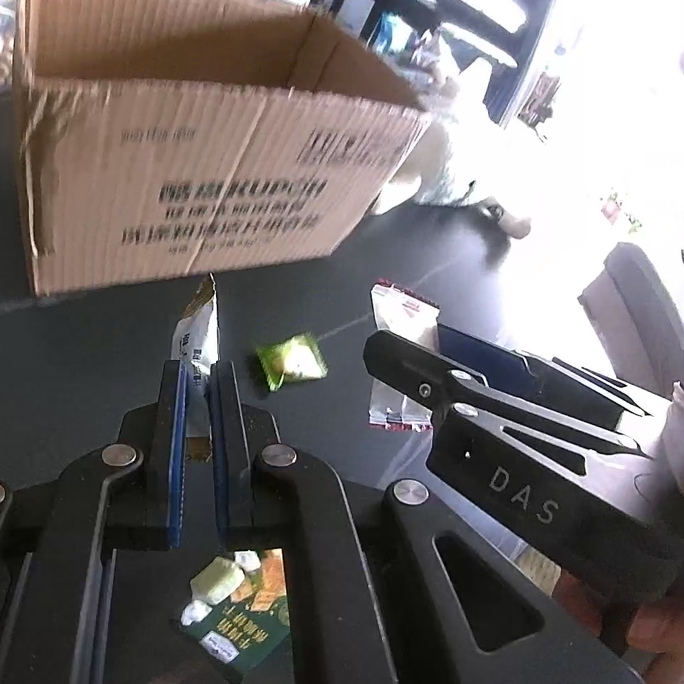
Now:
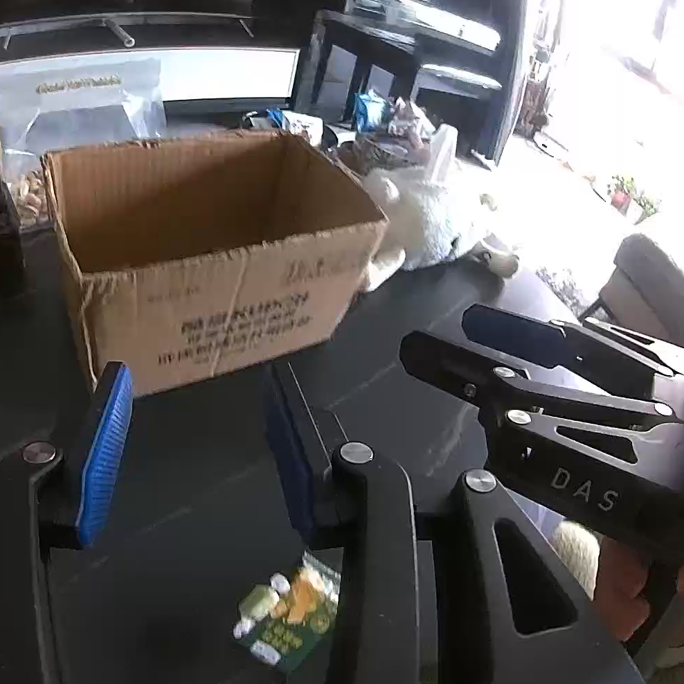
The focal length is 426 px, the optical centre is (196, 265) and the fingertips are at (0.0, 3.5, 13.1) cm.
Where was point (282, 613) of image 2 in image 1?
[246, 596]
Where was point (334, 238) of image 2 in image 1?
[372, 114]
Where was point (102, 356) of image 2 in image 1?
[46, 213]
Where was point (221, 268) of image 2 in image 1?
[229, 109]
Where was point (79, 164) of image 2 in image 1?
out of view
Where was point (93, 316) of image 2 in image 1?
[42, 148]
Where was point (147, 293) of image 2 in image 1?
[123, 123]
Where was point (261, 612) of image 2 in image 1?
[219, 594]
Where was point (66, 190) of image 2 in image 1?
[42, 22]
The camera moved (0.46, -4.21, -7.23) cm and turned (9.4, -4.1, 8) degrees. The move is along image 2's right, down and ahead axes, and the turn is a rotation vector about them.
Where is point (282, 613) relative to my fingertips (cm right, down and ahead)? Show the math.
In image 1: (246, 596)
Lens distortion: too large to triangulate
Estimated depth ≈ 20.5 cm
Right of the camera ≈ 5.6 cm
Down from the camera ≈ 22.7 cm
Offset = (right, down, depth) - fingertips = (5.6, 22.7, 20.5) - (0.0, 3.5, 13.1) = (5.6, 19.2, 7.4) cm
Between the fingers? no
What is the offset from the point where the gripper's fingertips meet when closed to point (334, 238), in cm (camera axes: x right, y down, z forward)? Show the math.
In image 1: (372, 114)
Lens distortion: too large to triangulate
Estimated depth ≈ 27.9 cm
Right of the camera ≈ 9.4 cm
Down from the camera ≈ -1.8 cm
Offset = (right, down, depth) - fingertips = (9.4, -1.8, 27.9) - (0.0, 3.5, 13.1) = (9.4, -5.3, 14.8) cm
Between the fingers? no
